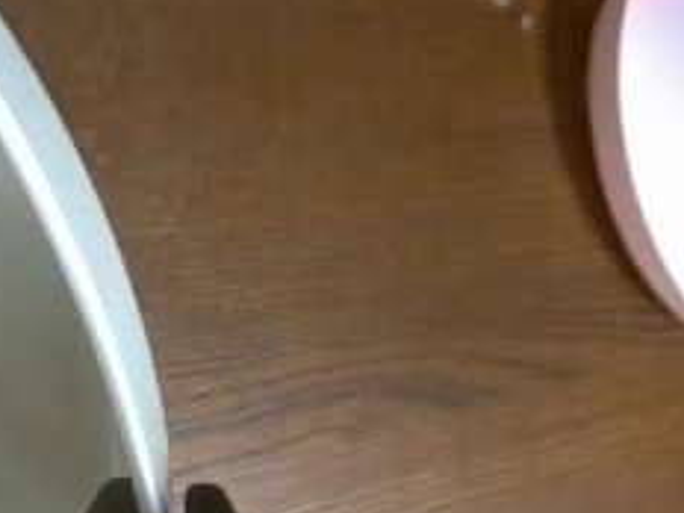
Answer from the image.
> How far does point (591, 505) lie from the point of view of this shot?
I'd estimate 35.9 cm.
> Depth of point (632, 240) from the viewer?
I'd estimate 37.4 cm.
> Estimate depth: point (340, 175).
Looks like 30.4 cm.
